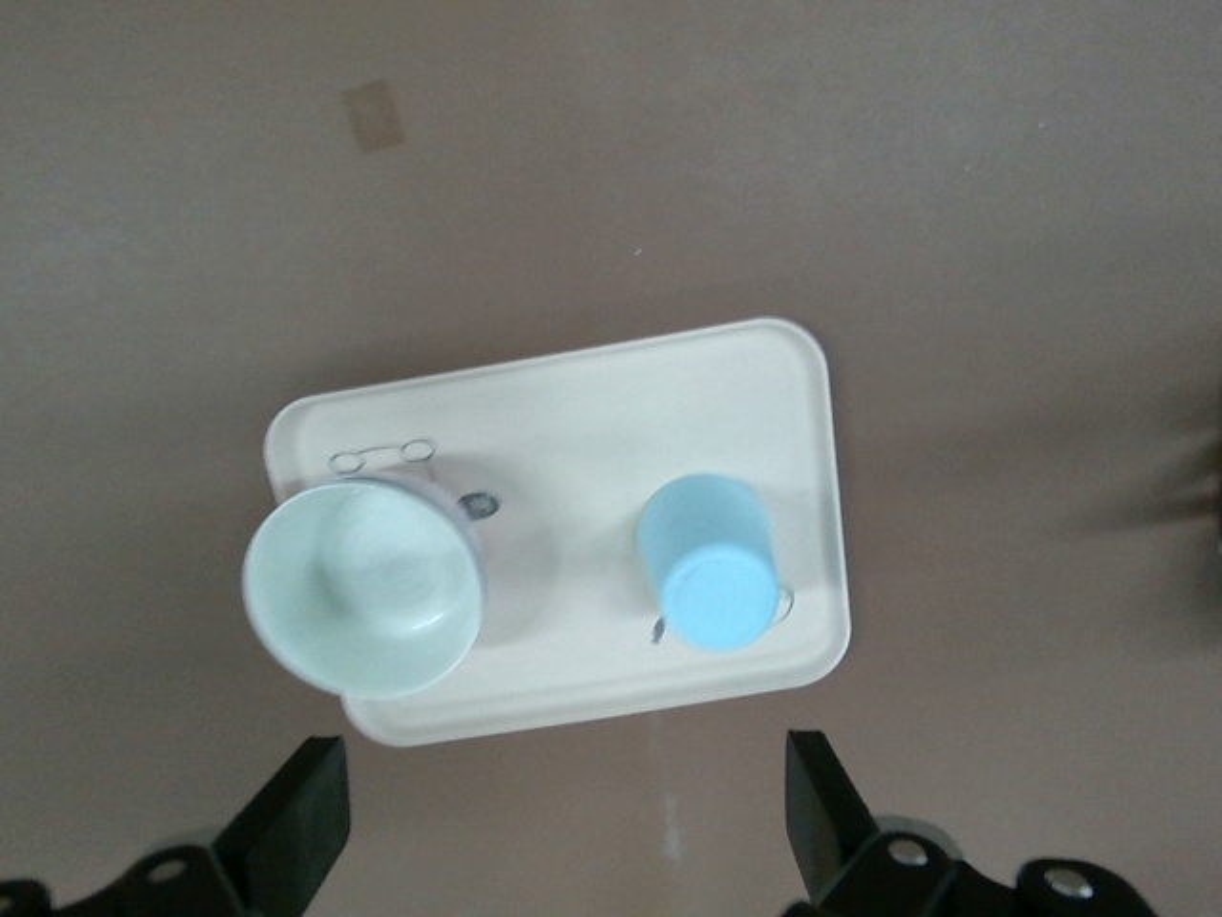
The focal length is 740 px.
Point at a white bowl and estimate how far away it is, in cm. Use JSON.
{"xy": [363, 572], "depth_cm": 41.1}
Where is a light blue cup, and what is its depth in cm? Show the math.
Position in the image: (701, 530)
Edges: (649, 575), (770, 551)
Apparent size = sqrt((770 - 649)^2 + (575 - 551)^2) = 123 px
Actual size ≈ 5.9 cm
Distance from the camera = focal length * actual size / apparent size = 740 * 5.9 / 123 = 35.5 cm
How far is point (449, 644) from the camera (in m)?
0.398
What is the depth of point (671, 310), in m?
0.388
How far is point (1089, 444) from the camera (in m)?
0.411
